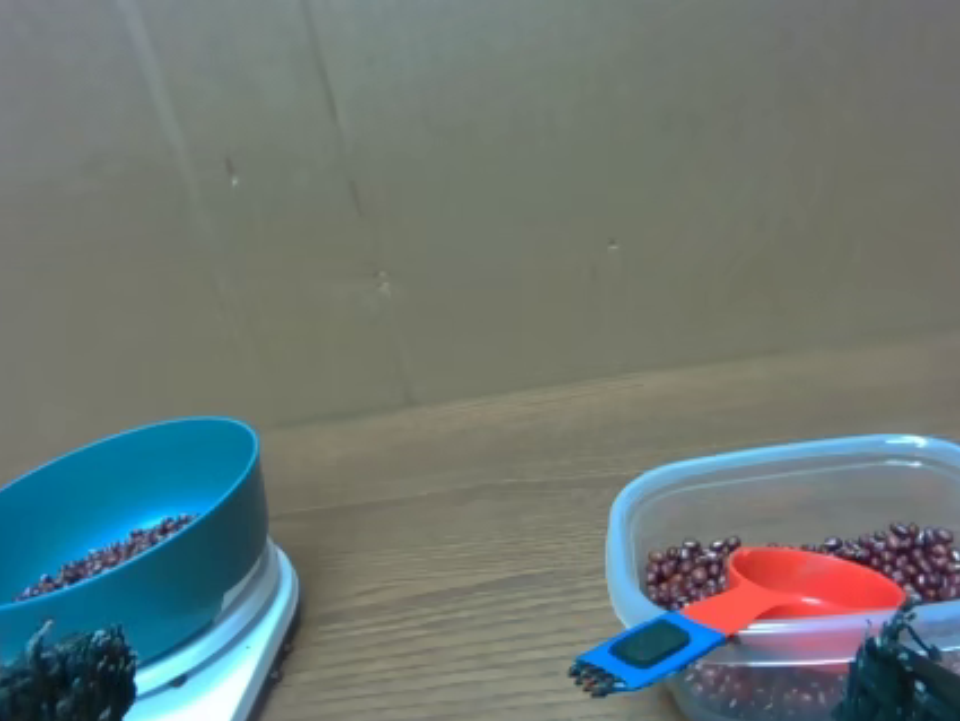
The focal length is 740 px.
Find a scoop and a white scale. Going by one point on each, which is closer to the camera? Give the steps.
Scoop: pixel (793, 584), depth ≈ 28.2 cm
White scale: pixel (199, 688), depth ≈ 34.8 cm
Compare the depths: 28.2 < 34.8
Closer to the camera: scoop
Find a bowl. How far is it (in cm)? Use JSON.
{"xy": [175, 466], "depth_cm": 44.5}
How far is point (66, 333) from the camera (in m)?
0.68
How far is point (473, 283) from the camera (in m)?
0.61
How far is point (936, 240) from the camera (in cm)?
55.0
